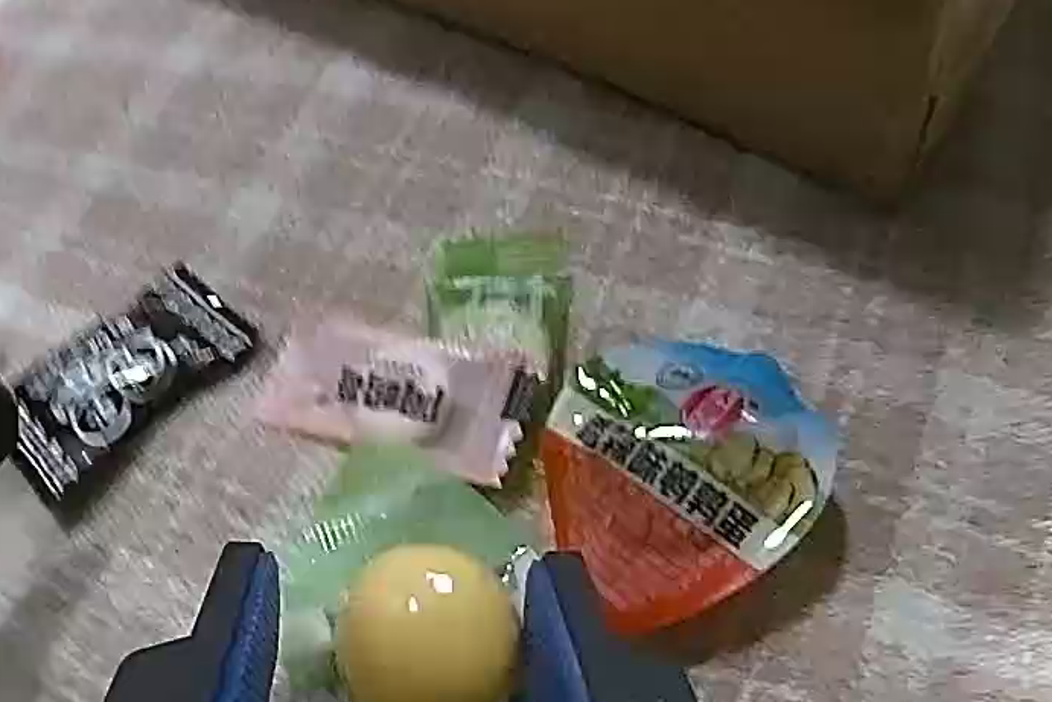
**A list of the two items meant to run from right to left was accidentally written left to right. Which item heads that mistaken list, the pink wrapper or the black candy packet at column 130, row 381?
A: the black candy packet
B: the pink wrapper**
A

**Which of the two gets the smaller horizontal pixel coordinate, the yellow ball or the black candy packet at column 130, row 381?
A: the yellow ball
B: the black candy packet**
B

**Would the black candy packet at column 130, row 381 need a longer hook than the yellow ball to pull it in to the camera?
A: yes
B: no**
A

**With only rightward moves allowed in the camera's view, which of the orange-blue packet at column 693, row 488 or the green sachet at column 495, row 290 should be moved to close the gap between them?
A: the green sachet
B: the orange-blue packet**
A

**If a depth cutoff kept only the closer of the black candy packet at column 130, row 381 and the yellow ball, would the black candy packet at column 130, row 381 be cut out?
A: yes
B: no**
A

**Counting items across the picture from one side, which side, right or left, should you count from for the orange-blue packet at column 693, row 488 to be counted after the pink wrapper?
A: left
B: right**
A

